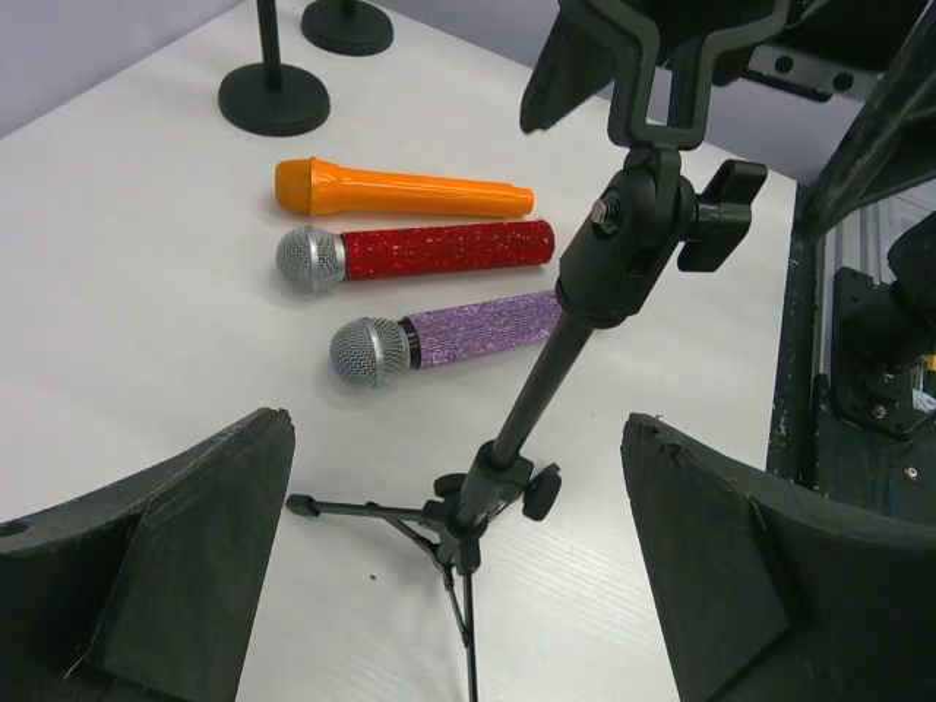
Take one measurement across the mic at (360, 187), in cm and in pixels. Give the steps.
Real size ≈ 21.7 cm
Edges: (275, 187), (518, 187)
Apparent size = 518 − 275 = 243 px
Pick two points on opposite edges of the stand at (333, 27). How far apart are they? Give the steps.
Real size ≈ 10.7 cm
Edges: (302, 27), (392, 27)
Apparent size = 392 − 302 = 90 px
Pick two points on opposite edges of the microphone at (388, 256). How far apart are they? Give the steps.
Real size ≈ 23.1 cm
Edges: (275, 259), (552, 253)
Apparent size = √((552 − 275)² + (259 − 253)²) = 277 px
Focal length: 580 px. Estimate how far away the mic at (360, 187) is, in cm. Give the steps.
Distance from the camera = focal length × real size ÷ apparent size = 580 × 21.7 ÷ 243 = 51.8 cm
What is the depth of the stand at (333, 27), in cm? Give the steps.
Distance from the camera = focal length × real size ÷ apparent size = 580 × 10.7 ÷ 90 = 69.0 cm
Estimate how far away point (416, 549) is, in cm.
36.3
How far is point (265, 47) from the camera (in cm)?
53.7
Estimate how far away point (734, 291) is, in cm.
55.6
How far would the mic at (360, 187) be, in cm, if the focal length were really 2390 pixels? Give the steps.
Distance from the camera = focal length × real size ÷ apparent size = 2390 × 21.7 ÷ 243 = 213.4 cm
